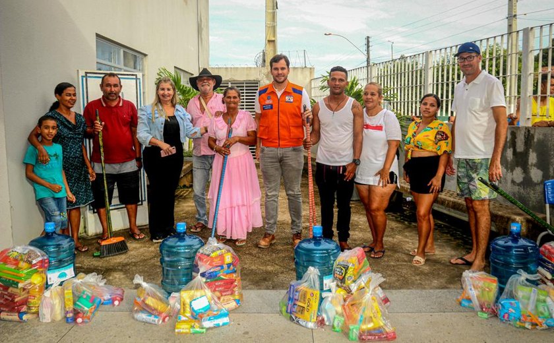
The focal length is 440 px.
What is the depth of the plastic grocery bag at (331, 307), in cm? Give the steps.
Endpoints: (334, 282), (332, 330)
Real size: about 34.0 cm
Apparent size = sqrt((334 - 332)^2 + (330 - 282)^2) = 48 px
Depth = focal length * real size / apparent size = 440 * 34.0 / 48 = 311.7 cm
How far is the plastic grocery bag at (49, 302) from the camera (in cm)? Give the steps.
Endpoints: (51, 287), (51, 322)
Real size: about 25.4 cm
Apparent size = 322 - 287 = 35 px
Depth = focal length * real size / apparent size = 440 * 25.4 / 35 = 319.3 cm
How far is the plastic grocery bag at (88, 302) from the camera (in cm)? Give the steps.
Endpoints: (83, 274), (85, 323)
Real size: about 36.1 cm
Apparent size = sqrt((85 - 83)^2 + (323 - 274)^2) = 49 px
Depth = focal length * real size / apparent size = 440 * 36.1 / 49 = 324.2 cm
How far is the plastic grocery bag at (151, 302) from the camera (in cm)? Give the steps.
Endpoints: (141, 276), (141, 321)
Real size: about 33.3 cm
Apparent size = 321 - 276 = 45 px
Depth = focal length * real size / apparent size = 440 * 33.3 / 45 = 325.6 cm
